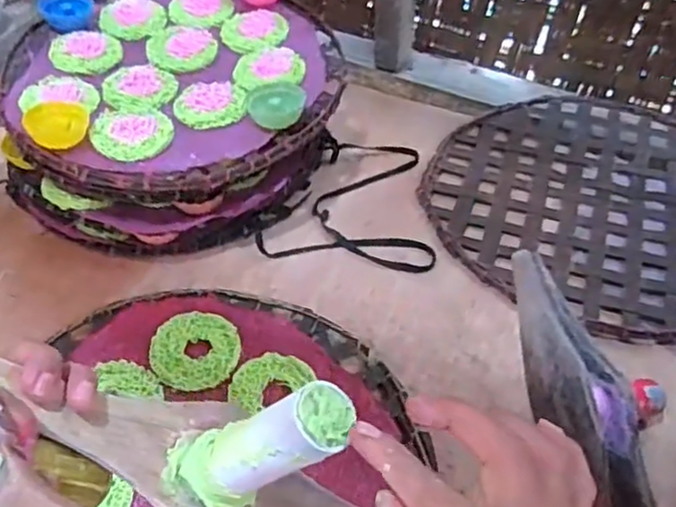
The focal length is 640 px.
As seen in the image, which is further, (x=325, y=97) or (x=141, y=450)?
(x=325, y=97)

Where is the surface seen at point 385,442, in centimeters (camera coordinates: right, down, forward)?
(1.8, 7.6, 25.2)

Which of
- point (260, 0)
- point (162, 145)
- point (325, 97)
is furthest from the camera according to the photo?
point (260, 0)

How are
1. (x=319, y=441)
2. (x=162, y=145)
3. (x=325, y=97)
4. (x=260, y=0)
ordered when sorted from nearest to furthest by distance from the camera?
(x=319, y=441)
(x=162, y=145)
(x=325, y=97)
(x=260, y=0)

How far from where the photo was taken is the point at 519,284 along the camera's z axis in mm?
569

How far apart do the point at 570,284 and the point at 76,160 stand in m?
0.514

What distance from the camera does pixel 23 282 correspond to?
2.092 ft

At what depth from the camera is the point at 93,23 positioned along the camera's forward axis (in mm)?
783

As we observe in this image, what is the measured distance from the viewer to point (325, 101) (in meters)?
0.701

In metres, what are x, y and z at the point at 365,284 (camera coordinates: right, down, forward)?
(0.025, 0.035, 0.667)

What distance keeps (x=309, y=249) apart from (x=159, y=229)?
16.2 centimetres

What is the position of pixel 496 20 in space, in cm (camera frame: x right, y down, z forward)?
(22.3, -33.2, 98.0)

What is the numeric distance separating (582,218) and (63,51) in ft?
2.036

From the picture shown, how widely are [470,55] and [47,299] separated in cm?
71.4

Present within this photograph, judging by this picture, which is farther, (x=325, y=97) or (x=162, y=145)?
(x=325, y=97)

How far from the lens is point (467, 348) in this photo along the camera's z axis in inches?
24.35

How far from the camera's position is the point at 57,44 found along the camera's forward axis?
2.445 feet

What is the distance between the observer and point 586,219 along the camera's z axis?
29.50 inches

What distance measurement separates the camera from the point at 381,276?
675mm

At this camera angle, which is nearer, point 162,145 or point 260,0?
point 162,145

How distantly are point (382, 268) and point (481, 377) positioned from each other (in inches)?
6.17

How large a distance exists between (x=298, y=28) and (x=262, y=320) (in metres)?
0.392

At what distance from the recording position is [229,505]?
1.042ft
